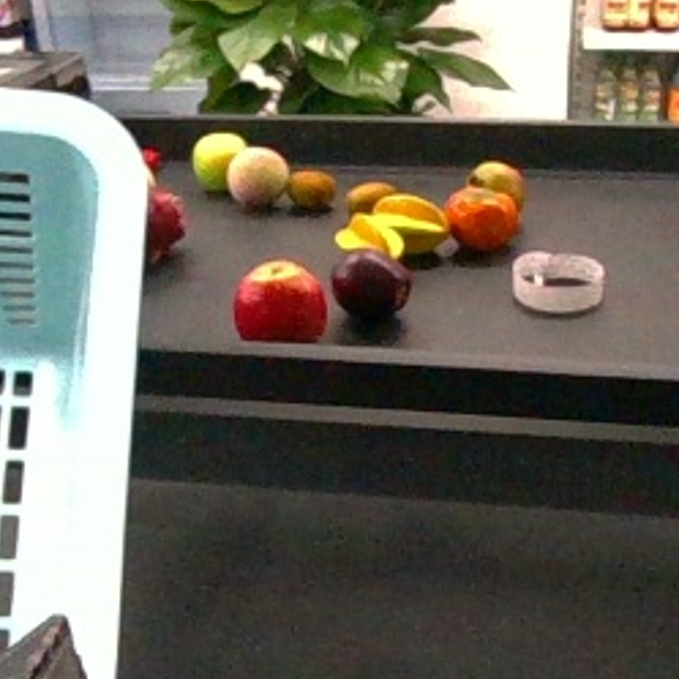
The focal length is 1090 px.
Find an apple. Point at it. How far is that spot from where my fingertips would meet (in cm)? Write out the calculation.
Where the fingertips would meet: pixel (501, 644), depth ≈ 10.0 cm
Apple: pixel (279, 304), depth ≈ 107.4 cm
Ahead = object depth − fingertip depth = 107.4 − 10.0 = 97.4 cm
Right of the fingertips ≈ -14.3 cm
Down from the fingertips ≈ -11.8 cm
Straight-line distance = √(ahead² + right² + down²) = √(97.4² + (-14.3)² + (-11.8)²) = 99.1 cm
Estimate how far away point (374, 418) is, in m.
0.858
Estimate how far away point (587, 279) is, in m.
1.191
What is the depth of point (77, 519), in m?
0.330
